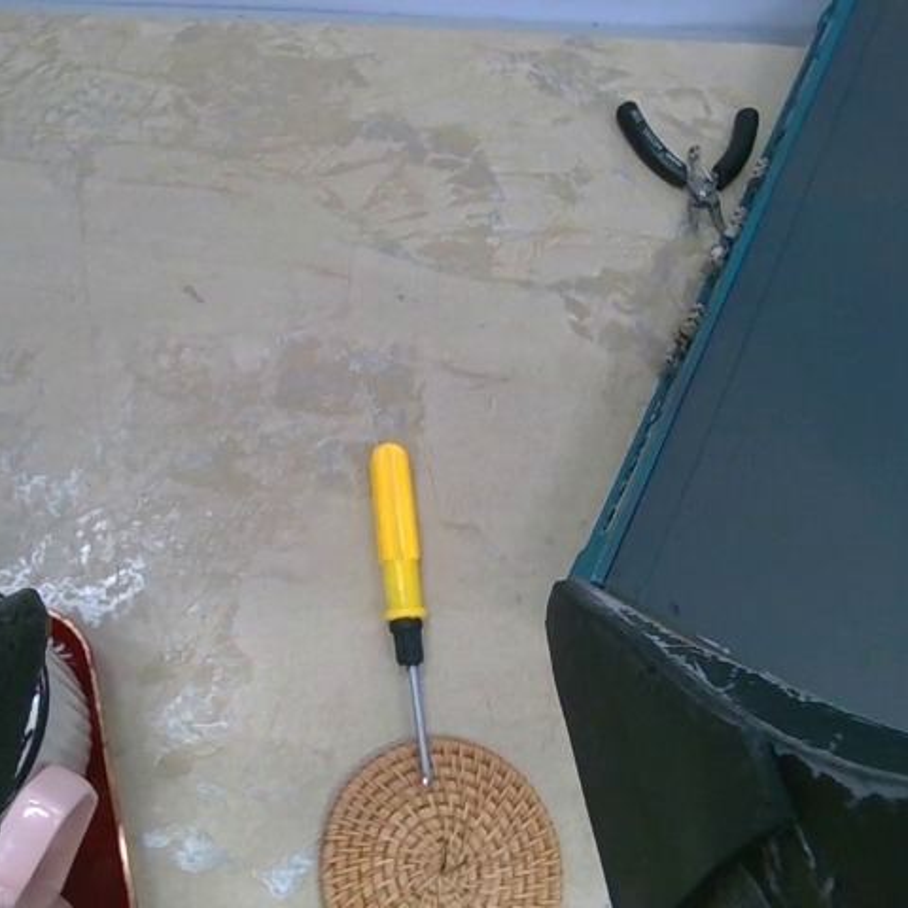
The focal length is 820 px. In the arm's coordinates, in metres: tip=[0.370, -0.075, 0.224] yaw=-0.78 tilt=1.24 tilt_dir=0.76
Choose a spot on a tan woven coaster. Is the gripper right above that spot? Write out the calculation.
Tan woven coaster: at (441, 846)
Going straight down, the gripper lands at: (279, 718)
Offset right in the image ~ 0.066 m
Offset up in the image ~ -0.048 m
Image right, in the arm's axes = (cos(yaw), sin(yaw)) = (cos(-0.78), sin(-0.78)) = (0.711, -0.703)
Image up, in the arm's axes = (-sin(yaw), cos(yaw)) = (0.703, 0.711)
Move = offset right * image right + offset up * image up = 0.066 * (0.711, -0.703) + (-0.048) * (0.703, 0.711) = (0.013, -0.081) m
Goal = tip + move = (0.370, -0.075) + (0.013, -0.081) = (0.383, -0.156) m
Length of the move = sqrt(0.013**2 + (-0.081)**2) = 0.082 m
Lined up (within 0.02 m)? 0.082 >= 0.02, so no
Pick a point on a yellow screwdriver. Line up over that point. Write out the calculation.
Yellow screwdriver: at (390, 464)
Going straight down, the gripper lands at: (279, 718)
Offset right in the image ~ 0.046 m
Offset up in the image ~ 0.109 m
Image right, in the arm's axes = (cos(yaw), sin(yaw)) = (cos(-0.78), sin(-0.78)) = (0.711, -0.703)
Image up, in the arm's axes = (-sin(yaw), cos(yaw)) = (0.703, 0.711)
Move = offset right * image right + offset up * image up = 0.046 * (0.711, -0.703) + 0.109 * (0.703, 0.711) = (0.109, 0.045) m
Goal = tip + move = (0.370, -0.075) + (0.109, 0.045) = (0.479, -0.030) m
Length of the move = sqrt(0.109**2 + 0.045**2) = 0.118 m
Lined up before the move (within 0.02 m)? 0.118 >= 0.02, so no
